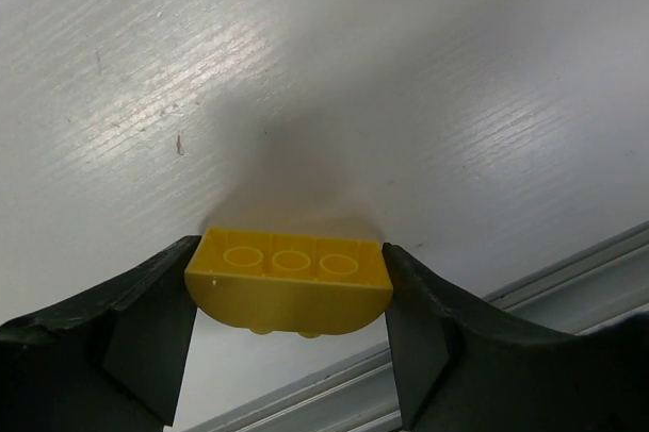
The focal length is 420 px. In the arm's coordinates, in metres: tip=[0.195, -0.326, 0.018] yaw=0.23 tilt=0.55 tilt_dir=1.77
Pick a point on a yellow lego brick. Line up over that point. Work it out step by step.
Yellow lego brick: pixel (289, 283)
Where the gripper would land: (291, 250)
Offset right in the picture ≈ 0.000 m
Offset up in the picture ≈ 0.005 m (as if seen from straight overhead; perspective puts the point's pixel below the landing spot)
Picture right, in the arm's axes = (cos(yaw), sin(yaw)) = (cos(0.23), sin(0.23)) = (0.974, 0.228)
Picture up, in the arm's axes = (-sin(yaw), cos(yaw)) = (-0.228, 0.974)
Move = offset right × picture right + offset up × picture up = 0.000 × (0.974, 0.228) + 0.005 × (-0.228, 0.974) = (-0.001, 0.005) m
New position = tip + move = (0.195, -0.326) + (-0.001, 0.005) = (0.194, -0.321) m
Distance to move = √((-0.001)² + 0.005²) = 0.005 m
Lined up to begin with (within 0.02 m)? 0.005 < 0.02, so yes
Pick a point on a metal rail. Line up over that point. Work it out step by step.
Metal rail: pixel (370, 393)
Where the gripper would land: (291, 250)
Offset right in the picture ≈ 0.036 m
Offset up in the picture ≈ -0.082 m
Picture right, in the arm's axes = (cos(yaw), sin(yaw)) = (cos(0.23), sin(0.23)) = (0.974, 0.228)
Picture up, in the arm's axes = (-sin(yaw), cos(yaw)) = (-0.228, 0.974)
Move = offset right × picture right + offset up × picture up = 0.036 × (0.974, 0.228) + (-0.082) × (-0.228, 0.974) = (0.054, -0.072) m
New position = tip + move = (0.195, -0.326) + (0.054, -0.072) = (0.249, -0.398) m
Distance to move = √(0.054² + (-0.072)²) = 0.090 m
Lined up to begin with (within 0.02 m)? 0.090 ≥ 0.02, so no
